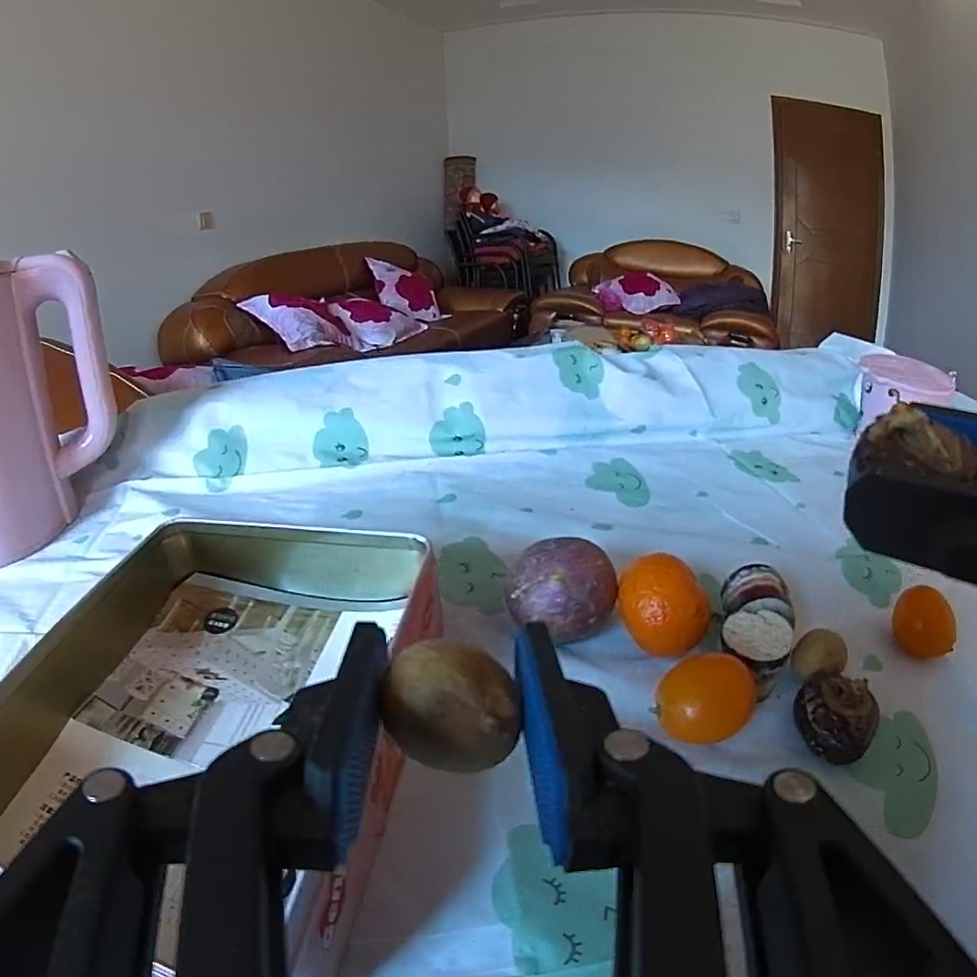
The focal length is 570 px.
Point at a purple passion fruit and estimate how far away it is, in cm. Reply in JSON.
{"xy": [563, 590], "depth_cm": 22.8}
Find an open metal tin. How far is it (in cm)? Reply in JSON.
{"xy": [300, 544], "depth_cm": 26.8}
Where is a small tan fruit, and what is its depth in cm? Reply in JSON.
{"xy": [818, 653], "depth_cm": 19.9}
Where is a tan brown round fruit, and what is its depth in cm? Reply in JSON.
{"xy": [453, 714], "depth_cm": 9.8}
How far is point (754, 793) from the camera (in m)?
0.068
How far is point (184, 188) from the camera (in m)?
2.201
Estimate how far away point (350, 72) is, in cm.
293.2
